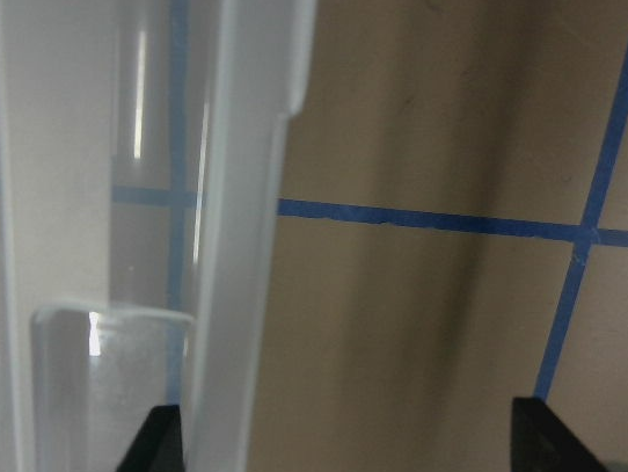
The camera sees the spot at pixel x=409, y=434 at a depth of 36.4 cm.
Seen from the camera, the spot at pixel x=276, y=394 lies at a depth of 35.4 cm.
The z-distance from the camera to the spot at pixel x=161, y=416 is 13.7 cm.
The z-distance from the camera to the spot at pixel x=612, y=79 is 28.0 cm.
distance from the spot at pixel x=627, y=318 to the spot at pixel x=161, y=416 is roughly 30.1 cm
